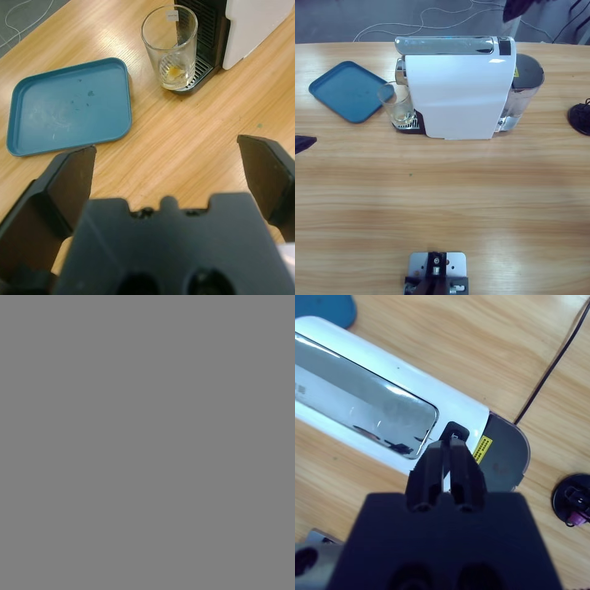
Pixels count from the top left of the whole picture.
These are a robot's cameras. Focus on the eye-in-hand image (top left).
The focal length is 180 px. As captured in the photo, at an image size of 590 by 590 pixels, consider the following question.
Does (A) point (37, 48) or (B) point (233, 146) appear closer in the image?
(B) point (233, 146)

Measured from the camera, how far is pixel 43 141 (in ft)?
1.175

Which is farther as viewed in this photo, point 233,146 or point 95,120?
point 95,120

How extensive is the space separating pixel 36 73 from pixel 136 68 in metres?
0.219

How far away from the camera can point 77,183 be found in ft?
0.319

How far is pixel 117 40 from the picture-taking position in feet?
1.307

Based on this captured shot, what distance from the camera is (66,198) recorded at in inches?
3.41

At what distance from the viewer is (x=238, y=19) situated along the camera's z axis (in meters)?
0.226

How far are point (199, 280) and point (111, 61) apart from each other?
1.303 feet

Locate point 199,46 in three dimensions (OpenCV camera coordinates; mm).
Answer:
(83, -160, 293)

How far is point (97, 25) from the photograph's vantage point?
1.395ft

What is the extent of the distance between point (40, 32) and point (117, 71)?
24.0 centimetres

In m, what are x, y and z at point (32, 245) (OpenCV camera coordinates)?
(-0.043, 0.036, 0.070)

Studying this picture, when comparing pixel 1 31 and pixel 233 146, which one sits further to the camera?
pixel 1 31

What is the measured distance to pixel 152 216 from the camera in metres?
0.052

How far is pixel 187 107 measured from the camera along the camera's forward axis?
31.5 cm

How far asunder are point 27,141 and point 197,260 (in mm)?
405
